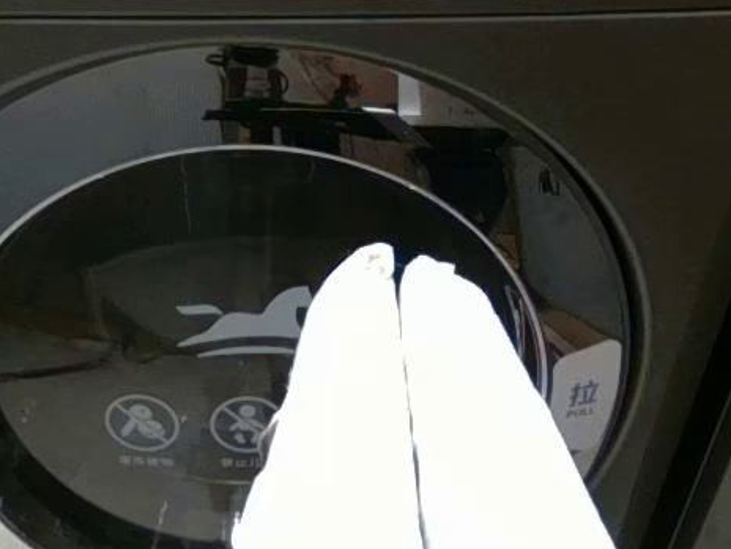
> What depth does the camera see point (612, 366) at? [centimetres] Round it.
73 centimetres
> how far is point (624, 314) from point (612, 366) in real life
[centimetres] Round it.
5 centimetres
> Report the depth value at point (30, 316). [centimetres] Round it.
67 centimetres
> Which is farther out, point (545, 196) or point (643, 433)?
Point (643, 433)
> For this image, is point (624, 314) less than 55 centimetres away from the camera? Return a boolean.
False
